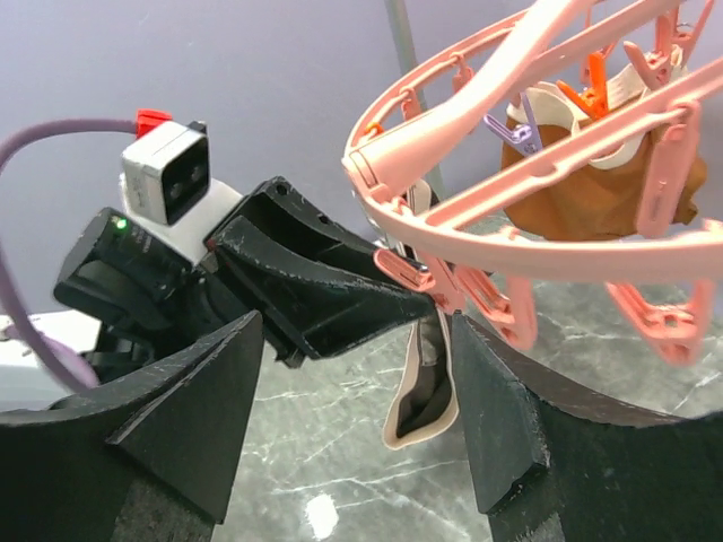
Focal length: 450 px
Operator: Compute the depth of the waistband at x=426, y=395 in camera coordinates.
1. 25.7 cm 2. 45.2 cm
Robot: 2
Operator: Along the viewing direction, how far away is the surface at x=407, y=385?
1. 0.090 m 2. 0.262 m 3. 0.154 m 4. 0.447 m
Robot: 4
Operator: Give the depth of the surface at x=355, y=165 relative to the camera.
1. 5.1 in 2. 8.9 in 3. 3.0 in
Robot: 2
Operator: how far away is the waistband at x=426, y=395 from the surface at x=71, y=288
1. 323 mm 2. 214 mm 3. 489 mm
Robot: 1
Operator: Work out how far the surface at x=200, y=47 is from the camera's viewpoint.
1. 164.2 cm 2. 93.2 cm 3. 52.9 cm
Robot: 3
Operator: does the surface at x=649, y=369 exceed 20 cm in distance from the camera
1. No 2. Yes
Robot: 2
